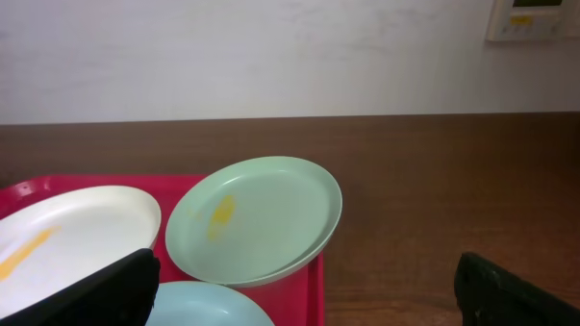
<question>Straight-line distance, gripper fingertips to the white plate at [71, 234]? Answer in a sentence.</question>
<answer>The white plate at [71, 234] is located 36.4 centimetres from the end effector's fingertips.</answer>
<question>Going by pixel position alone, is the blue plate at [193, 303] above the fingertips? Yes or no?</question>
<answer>No.</answer>
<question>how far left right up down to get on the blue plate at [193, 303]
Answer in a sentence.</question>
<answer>The sideways and vertical offset from the gripper's axis to the blue plate at [193, 303] is 9.3 centimetres left and 15.1 centimetres down.</answer>
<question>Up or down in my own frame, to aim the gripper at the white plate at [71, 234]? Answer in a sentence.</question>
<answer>In the tool frame, pointing straight at the white plate at [71, 234] requires the gripper to move down.</answer>
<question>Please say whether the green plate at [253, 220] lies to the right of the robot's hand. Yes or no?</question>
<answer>No</answer>
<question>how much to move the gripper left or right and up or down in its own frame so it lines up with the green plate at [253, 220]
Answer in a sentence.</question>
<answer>In the end effector's frame, pointing the fingers straight at the green plate at [253, 220] calls for a shift of 5.9 centimetres left and 14.3 centimetres down.</answer>
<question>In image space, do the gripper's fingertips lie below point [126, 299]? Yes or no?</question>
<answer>No.</answer>
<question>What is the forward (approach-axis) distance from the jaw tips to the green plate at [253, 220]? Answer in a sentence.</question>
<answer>The gripper's remaining advance to be level with the green plate at [253, 220] is 21.3 centimetres.</answer>
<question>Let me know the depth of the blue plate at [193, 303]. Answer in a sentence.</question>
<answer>In camera coordinates, the blue plate at [193, 303] has a depth of 25.8 centimetres.</answer>
